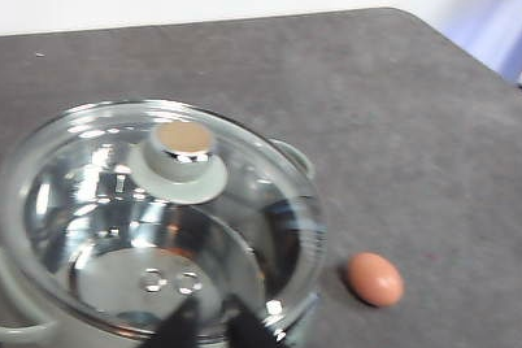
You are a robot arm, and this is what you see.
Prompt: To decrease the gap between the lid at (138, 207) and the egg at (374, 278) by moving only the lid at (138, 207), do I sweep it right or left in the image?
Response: right

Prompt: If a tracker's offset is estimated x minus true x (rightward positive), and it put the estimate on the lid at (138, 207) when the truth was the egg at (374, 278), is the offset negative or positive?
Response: negative

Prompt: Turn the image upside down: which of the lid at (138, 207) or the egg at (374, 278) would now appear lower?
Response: the lid

